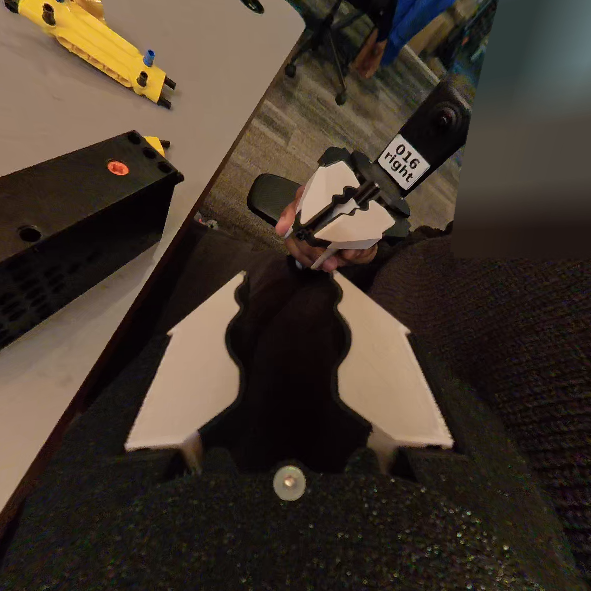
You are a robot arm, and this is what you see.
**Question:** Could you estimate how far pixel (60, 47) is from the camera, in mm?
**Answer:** Looks like 180 mm.

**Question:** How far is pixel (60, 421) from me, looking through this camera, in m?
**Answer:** The depth is 0.117 m.

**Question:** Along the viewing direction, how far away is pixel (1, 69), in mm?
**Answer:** 157 mm.

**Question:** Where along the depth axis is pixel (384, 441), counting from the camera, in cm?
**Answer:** The depth is 6.3 cm.

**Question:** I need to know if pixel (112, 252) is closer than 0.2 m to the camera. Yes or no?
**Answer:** yes

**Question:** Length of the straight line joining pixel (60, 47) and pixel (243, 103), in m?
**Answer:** About 0.127 m.

